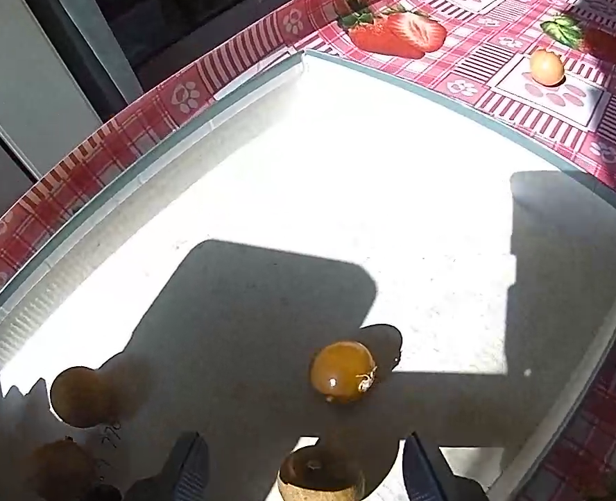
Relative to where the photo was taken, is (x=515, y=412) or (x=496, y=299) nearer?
(x=515, y=412)

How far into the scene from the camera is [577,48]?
0.271 meters

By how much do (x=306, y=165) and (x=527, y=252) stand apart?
0.374 ft

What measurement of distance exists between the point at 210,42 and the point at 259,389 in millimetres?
1769

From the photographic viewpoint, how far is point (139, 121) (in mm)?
216

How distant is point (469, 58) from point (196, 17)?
1772 millimetres

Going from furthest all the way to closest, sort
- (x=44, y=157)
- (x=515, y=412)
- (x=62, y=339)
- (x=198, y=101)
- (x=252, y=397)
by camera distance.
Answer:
(x=44, y=157) → (x=198, y=101) → (x=62, y=339) → (x=252, y=397) → (x=515, y=412)

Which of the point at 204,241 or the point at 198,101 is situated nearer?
the point at 204,241

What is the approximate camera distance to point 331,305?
166mm

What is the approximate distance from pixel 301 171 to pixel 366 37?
150mm

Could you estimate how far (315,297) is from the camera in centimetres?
16.9

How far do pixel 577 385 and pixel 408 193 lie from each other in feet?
0.369

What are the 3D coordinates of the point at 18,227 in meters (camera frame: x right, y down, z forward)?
(-0.149, -0.019, 0.185)

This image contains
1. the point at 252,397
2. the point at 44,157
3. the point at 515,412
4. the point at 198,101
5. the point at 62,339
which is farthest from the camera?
the point at 44,157

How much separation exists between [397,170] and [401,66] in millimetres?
115

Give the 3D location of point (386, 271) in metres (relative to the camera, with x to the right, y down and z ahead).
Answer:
(0.031, 0.008, 0.171)

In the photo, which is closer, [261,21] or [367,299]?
[367,299]

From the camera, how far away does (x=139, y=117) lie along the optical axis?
21.5 centimetres

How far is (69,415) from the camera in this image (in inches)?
5.46

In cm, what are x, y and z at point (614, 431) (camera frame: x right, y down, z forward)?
(11.5, 6.0, 11.8)

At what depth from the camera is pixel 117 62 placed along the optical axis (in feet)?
3.747

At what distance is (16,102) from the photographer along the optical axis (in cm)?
96.5

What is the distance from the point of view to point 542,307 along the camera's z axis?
150mm
